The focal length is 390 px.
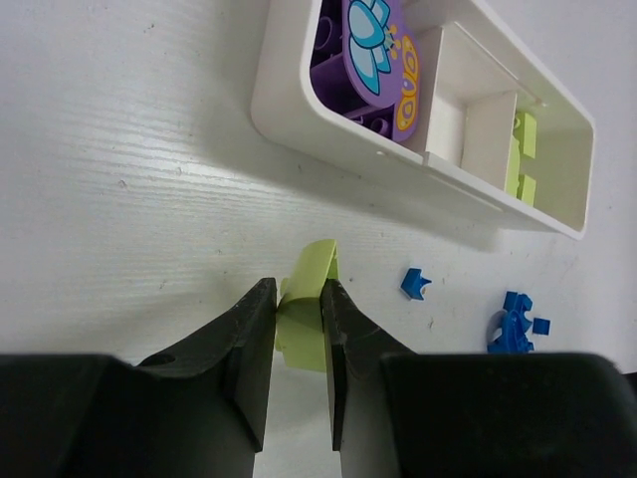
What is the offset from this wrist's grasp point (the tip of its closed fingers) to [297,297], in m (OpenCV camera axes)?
(-0.003, 0.003, -0.010)

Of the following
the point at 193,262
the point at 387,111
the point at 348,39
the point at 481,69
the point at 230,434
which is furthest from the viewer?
the point at 481,69

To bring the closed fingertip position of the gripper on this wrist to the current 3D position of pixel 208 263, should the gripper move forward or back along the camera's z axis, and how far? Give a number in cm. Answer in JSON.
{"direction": "forward", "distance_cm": 3.1}

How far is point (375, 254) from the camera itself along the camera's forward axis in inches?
9.69

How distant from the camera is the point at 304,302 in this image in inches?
5.46

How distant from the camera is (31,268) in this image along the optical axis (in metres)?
0.140

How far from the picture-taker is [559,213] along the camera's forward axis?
0.307m

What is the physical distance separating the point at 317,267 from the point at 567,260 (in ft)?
1.303

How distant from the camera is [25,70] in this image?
137 millimetres

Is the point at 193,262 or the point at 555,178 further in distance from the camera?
the point at 555,178

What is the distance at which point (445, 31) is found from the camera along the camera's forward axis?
21.8 cm

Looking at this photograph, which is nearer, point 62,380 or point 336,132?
point 62,380

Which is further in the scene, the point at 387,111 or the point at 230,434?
the point at 387,111

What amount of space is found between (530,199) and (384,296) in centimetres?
14.2

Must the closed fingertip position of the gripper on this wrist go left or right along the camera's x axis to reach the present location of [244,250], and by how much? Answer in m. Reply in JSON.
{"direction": "left", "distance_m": 0.032}

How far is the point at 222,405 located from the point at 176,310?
4.53 inches

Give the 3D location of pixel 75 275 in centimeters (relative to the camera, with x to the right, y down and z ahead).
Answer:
(-9.4, 1.2, 14.8)

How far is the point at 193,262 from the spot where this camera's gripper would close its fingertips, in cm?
5.9

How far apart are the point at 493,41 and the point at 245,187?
165 mm

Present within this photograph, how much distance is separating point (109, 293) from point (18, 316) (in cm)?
3.0

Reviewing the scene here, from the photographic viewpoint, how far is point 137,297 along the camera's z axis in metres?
0.162

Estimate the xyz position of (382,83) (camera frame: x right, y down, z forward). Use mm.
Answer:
(26, -68, 164)

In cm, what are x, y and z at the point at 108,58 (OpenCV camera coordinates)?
(-8.4, -7.4, 15.3)

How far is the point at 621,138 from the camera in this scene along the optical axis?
0.529 m

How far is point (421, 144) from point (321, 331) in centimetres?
12.0

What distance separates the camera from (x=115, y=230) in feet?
0.512

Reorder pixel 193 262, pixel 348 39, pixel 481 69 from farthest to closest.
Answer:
pixel 481 69 → pixel 193 262 → pixel 348 39
